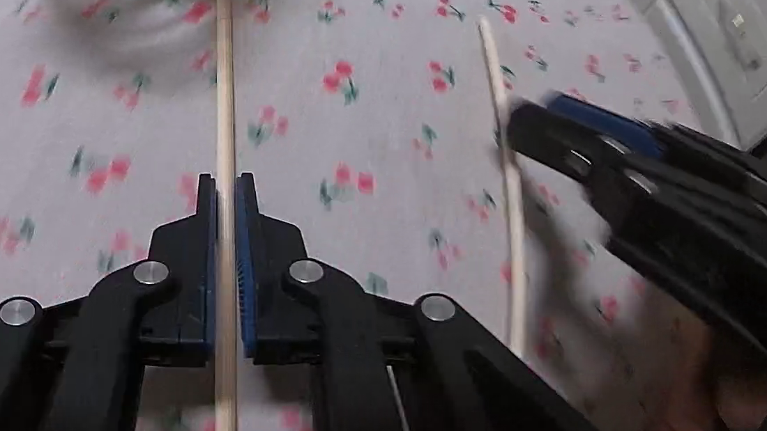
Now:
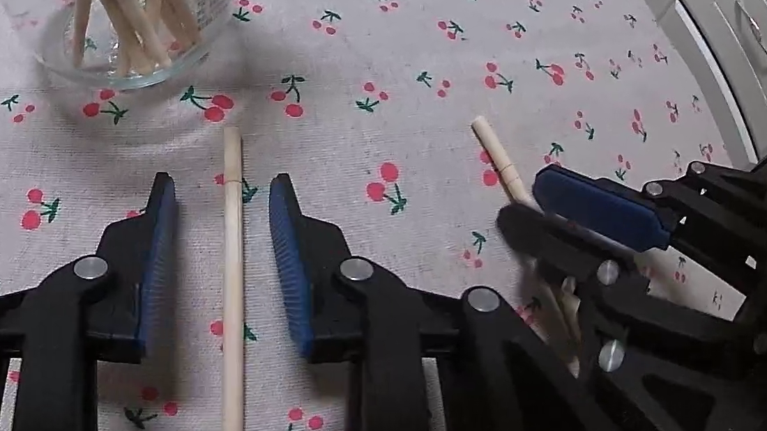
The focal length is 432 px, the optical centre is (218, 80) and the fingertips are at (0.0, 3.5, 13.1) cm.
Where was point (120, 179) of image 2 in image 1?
[110, 67]
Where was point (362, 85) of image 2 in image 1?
[322, 3]
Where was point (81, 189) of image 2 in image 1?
[76, 72]
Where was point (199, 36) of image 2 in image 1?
out of view
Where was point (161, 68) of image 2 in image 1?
out of view
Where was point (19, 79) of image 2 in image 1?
out of view
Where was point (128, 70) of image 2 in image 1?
out of view
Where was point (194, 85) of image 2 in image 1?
out of view
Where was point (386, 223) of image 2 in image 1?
[340, 108]
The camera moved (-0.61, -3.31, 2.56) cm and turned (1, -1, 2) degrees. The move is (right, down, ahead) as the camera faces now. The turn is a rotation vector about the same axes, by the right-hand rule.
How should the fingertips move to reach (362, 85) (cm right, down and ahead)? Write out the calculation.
Match in image 1: (322, 3)
Lens distortion: small
Without the rotation = (322, 3) rotated by (-1, 1, -2) degrees = (327, 7)
Shift in y = 7 − 85 = -78 px
Pixels from centre = 7 − 80 = -73 px
Depth = (focal length × move down − pixels from centre × move ahead) ÷ shift = (432 × (-3.31) − (-73) × 2.56) ÷ (-78) = (-1429.92 − (-186.88)) ÷ (-78) = -1243.04 ÷ (-78) = 15.9 cm
Right of the camera ≈ 5.5 cm
Down from the camera ≈ 0.2 cm
From the fingertips = (right, down, depth) − fingertips = (5.5, 0.2, 15.9) − (0.0, 3.5, 13.1) = (5.5, -3.3, 2.8) cm
If I closed now, would that point be between the fingertips? no
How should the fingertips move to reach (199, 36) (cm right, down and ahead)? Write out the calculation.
Match in image 1: out of view, so can't triangulate
Depth by eye ≈ 13.9 cm
Right of the camera = (x − centre x) × depth ÷ focal length = (199 − 218) × 13.9 ÷ 432 = -0.6 cm
Down from the camera = (y − centre y) × depth ÷ focal length = (36 − 80) × 13.9 ÷ 432 = -1.4 cm
From the fingertips = (right, down, depth) − fingertips = (-0.6, -1.4, 13.9) − (0.0, 3.5, 13.1) = (-0.6, -4.9, 0.8) cm
If I closed now, would that point be between the fingertips? no
